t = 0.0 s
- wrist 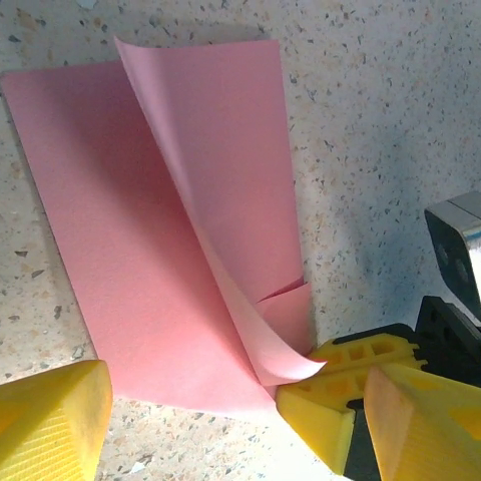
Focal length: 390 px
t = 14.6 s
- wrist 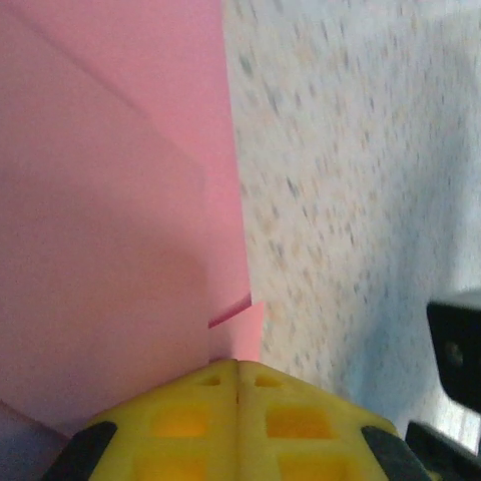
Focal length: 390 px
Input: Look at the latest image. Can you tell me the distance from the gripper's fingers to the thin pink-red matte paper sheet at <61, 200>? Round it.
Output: 0.06 meters.
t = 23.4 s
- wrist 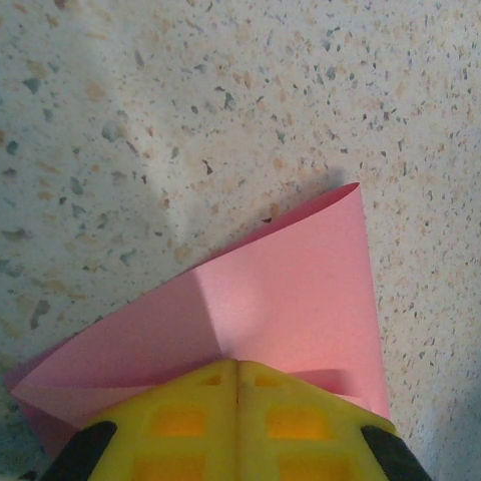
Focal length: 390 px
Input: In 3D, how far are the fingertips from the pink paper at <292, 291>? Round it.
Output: 0.03 meters.
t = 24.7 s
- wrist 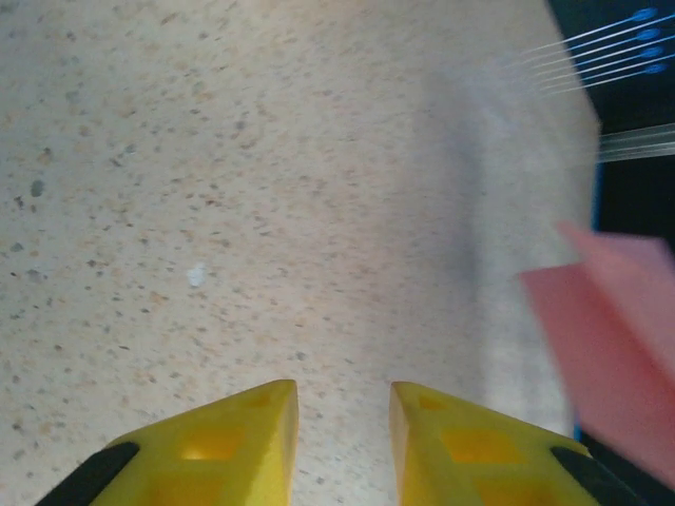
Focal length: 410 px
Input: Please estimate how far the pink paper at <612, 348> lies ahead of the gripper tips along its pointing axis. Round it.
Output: 0.13 meters.
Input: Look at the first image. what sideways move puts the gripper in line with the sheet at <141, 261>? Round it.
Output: Left: 0.03 meters.
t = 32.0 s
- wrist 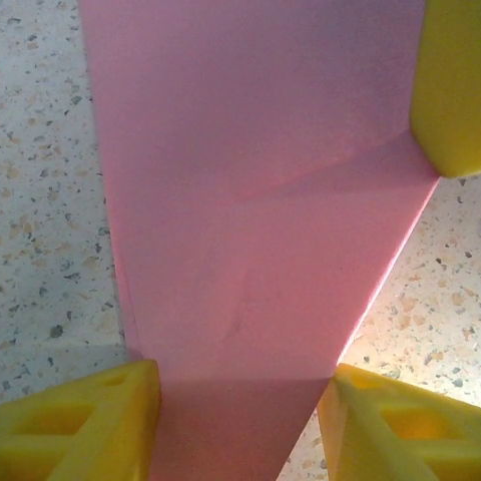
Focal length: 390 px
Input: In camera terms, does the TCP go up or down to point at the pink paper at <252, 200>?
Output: Up.
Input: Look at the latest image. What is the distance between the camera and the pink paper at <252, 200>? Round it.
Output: 0.11 meters.
